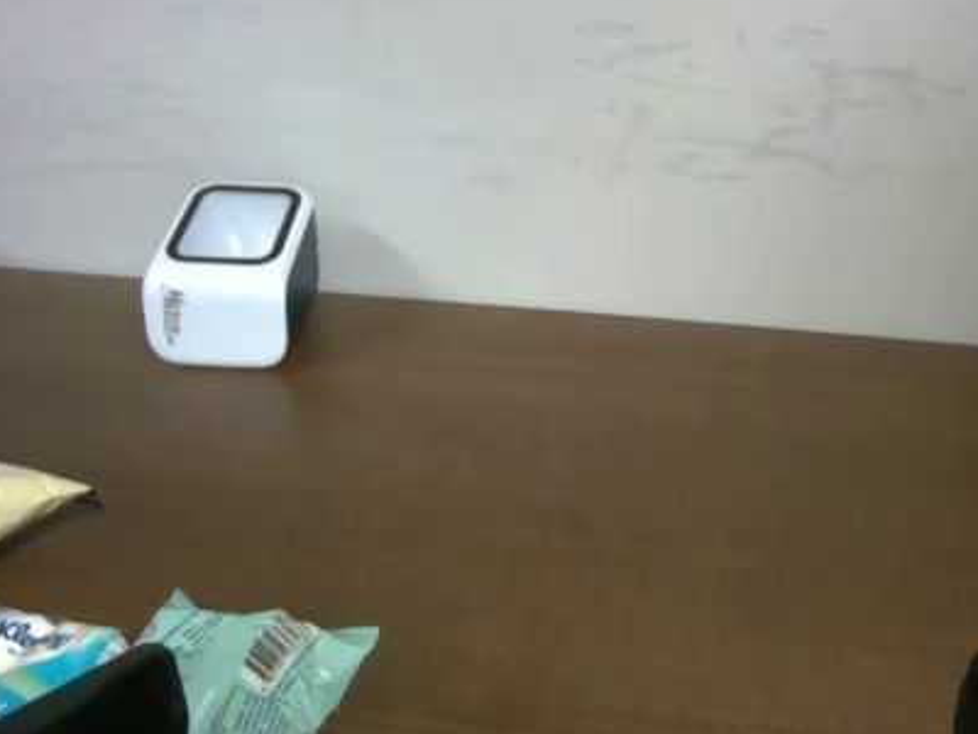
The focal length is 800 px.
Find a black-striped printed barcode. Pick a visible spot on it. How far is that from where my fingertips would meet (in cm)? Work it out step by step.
Where the fingertips would meet: at (565, 689), depth ≈ 9.5 cm
Black-striped printed barcode: at (277, 647), depth ≈ 26.6 cm
Ahead = object depth - fingertip depth = 26.6 - 9.5 = 17.1 cm
Right of the fingertips ≈ -9.7 cm
Down from the fingertips ≈ 4.9 cm
Total distance = sqrt(ahead^2 + right^2 + down^2) = sqrt(17.1^2 + (-9.7)^2 + 4.9^2) = 20.3 cm
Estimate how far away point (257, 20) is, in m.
0.548
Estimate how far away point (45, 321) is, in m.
0.569
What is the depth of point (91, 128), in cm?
59.4
